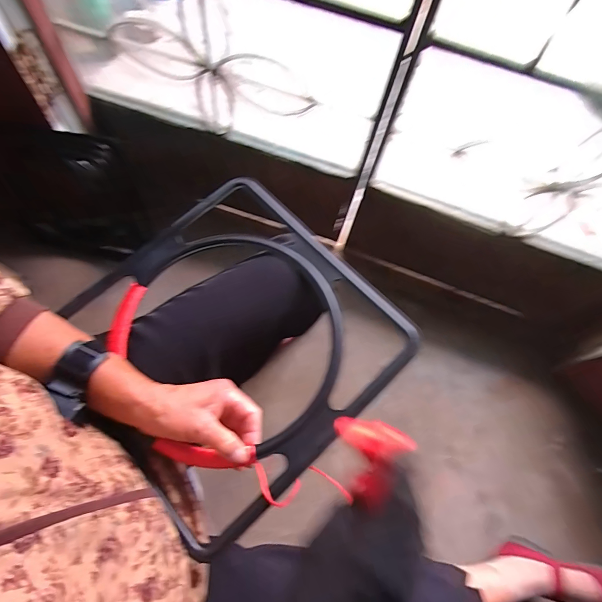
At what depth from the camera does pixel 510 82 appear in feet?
1.85

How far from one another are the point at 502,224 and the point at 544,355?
435mm

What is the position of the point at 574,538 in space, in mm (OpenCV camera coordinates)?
(628, 545, 800)

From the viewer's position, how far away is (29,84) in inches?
27.74

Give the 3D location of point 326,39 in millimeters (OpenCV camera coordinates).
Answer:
(44, -455, 607)

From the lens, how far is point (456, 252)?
1023 mm

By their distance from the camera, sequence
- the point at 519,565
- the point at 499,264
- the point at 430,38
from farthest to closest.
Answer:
the point at 499,264 > the point at 519,565 > the point at 430,38

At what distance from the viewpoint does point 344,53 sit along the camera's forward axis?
0.62 metres

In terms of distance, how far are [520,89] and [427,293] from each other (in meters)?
0.63

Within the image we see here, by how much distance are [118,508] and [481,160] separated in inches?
31.44

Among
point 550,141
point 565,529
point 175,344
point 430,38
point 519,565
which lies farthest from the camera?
point 565,529

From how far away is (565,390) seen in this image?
94.3 centimetres

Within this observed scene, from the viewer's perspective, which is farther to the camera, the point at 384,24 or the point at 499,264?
the point at 499,264

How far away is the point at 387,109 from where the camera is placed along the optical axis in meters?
0.69

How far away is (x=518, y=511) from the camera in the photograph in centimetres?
82.0

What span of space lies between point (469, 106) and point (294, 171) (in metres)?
0.42

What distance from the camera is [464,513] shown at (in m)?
0.81

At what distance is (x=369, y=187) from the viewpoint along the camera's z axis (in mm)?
876

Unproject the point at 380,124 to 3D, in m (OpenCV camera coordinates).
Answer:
(0.163, -0.360, 0.713)

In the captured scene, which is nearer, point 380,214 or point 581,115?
point 581,115

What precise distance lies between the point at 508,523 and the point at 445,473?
0.521 feet

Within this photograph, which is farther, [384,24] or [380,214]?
[380,214]

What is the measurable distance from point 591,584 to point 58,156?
1.35 meters
